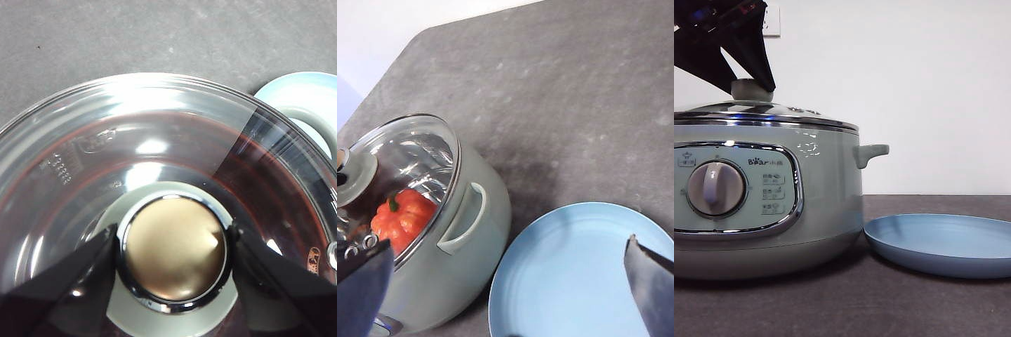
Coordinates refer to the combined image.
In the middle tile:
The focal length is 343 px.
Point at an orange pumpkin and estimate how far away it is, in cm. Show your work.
Position in the image: (402, 216)
Opposite edges: (380, 239), (423, 196)
Apparent size = √((423 - 380)² + (239 - 196)²) = 61 px
Physical size ≈ 7.0 cm
Depth = focal length · physical size / apparent size = 343 · 7.0 / 61 = 39.4 cm
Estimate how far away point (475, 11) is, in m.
0.89
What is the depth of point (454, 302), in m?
0.37
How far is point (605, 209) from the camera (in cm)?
37.3
